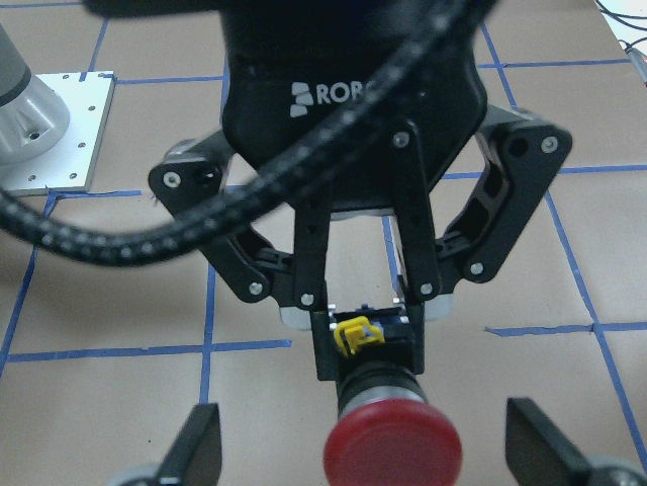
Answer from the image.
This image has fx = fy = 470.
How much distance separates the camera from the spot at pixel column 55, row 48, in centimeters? The depth of the spot at pixel column 55, row 48 is 85.6 cm.
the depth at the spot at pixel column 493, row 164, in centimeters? From the lens, the spot at pixel column 493, row 164 is about 18.5 cm away.
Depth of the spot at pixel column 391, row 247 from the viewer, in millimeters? The distance between the lens and the spot at pixel column 391, row 247 is 632 mm.
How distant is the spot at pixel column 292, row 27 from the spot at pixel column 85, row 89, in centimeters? Straight-line distance, the spot at pixel column 85, row 89 to the spot at pixel column 292, row 27: 76.1 cm.
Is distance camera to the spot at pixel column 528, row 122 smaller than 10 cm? Nope
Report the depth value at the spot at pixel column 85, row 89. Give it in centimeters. In this image, the depth of the spot at pixel column 85, row 89 is roughly 77.7 cm.
